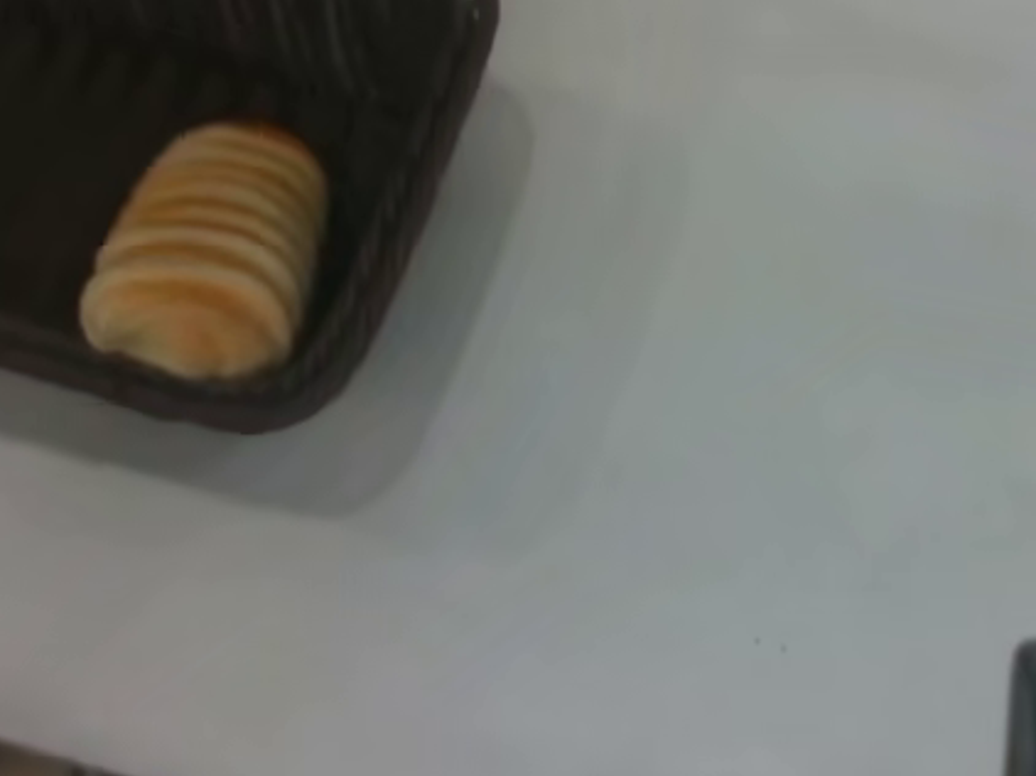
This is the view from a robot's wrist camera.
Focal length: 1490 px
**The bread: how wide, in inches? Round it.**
I'd put it at 3 in.

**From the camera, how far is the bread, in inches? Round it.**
Maybe 19 in.

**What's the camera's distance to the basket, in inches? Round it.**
I'd say 23 in.

